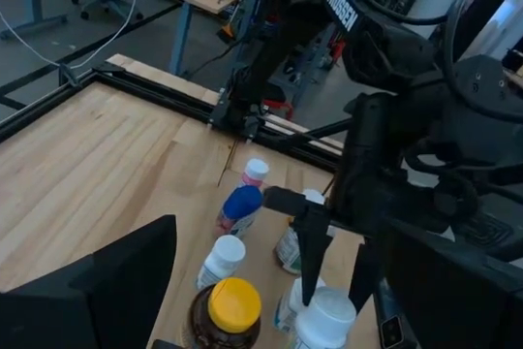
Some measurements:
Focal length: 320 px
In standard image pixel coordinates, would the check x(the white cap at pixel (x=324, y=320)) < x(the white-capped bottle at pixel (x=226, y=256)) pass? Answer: no
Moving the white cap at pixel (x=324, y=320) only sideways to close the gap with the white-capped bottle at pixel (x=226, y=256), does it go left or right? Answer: left
